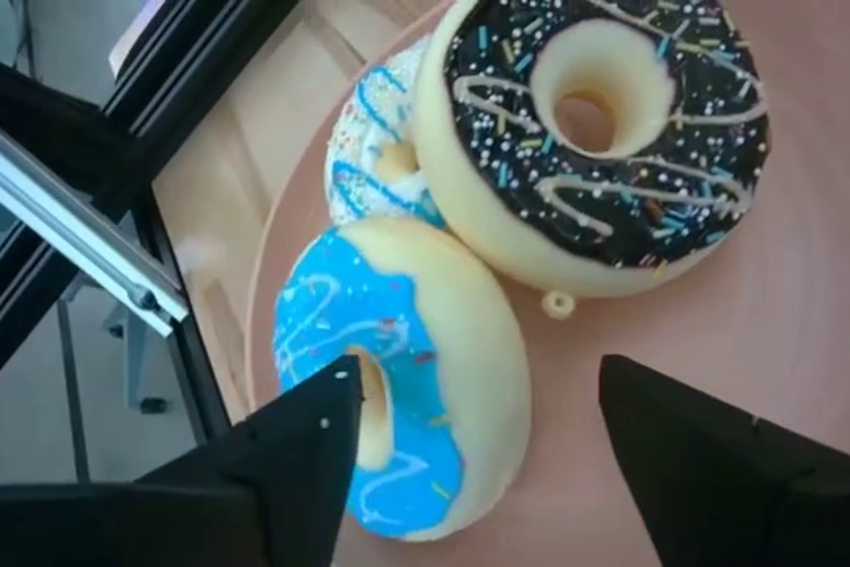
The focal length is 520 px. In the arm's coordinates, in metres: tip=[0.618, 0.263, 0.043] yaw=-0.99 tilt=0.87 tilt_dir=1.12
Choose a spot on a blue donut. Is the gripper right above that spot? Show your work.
Blue donut: pixel (402, 378)
Going straight down, the gripper lands at: (486, 376)
Offset right in the image ≈ -0.017 m
Offset up in the image ≈ 0.001 m
Image right, in the arm's axes = (cos(yaw), sin(yaw)) = (cos(-0.99), sin(-0.99)) = (0.549, -0.836)
Image up, in the arm's axes = (-sin(yaw), cos(yaw)) = (0.836, 0.549)
Move = offset right × image right + offset up × image up = -0.017 × (0.549, -0.836) + 0.001 × (0.836, 0.549) = (-0.008, 0.015) m
Target = tip + move = (0.618, 0.263) + (-0.008, 0.015) = (0.610, 0.278) m
Length of the move = √((-0.008)² + 0.015²) = 0.017 m
Lined up (within 0.02 m)? 0.017 < 0.02, so yes
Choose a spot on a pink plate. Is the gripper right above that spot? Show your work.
Pink plate: pixel (809, 396)
Going straight down, the gripper lands at: (486, 376)
Offset right in the image ≈ 0.059 m
Offset up in the image ≈ -0.004 m
Image right, in the arm's axes = (cos(yaw), sin(yaw)) = (cos(-0.99), sin(-0.99)) = (0.549, -0.836)
Image up, in the arm's axes = (-sin(yaw), cos(yaw)) = (0.836, 0.549)
Move = offset right × image right + offset up × image up = 0.059 × (0.549, -0.836) + (-0.004) × (0.836, 0.549) = (0.029, -0.052) m
Target = tip + move = (0.618, 0.263) + (0.029, -0.052) = (0.647, 0.211) m
Length of the move = √(0.029² + (-0.052)²) = 0.060 m
Lined up (within 0.02 m)? 0.060 ≥ 0.02, so no
